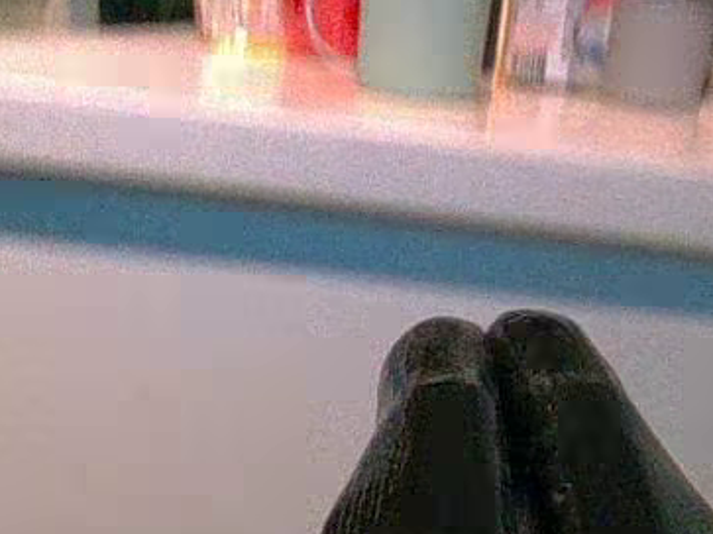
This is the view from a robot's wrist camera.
Along the camera's optical axis, how much farther is the surface at (325, 260) than the surface at (696, 503)?
Answer: 334 mm
distance from camera to the surface at (203, 207)?
Answer: 400 mm
Can you estimate how far the surface at (256, 152) is from the surface at (325, 260)?
Answer: 64 mm
How far is the surface at (195, 214) from where the picture was taken?
Answer: 402 mm
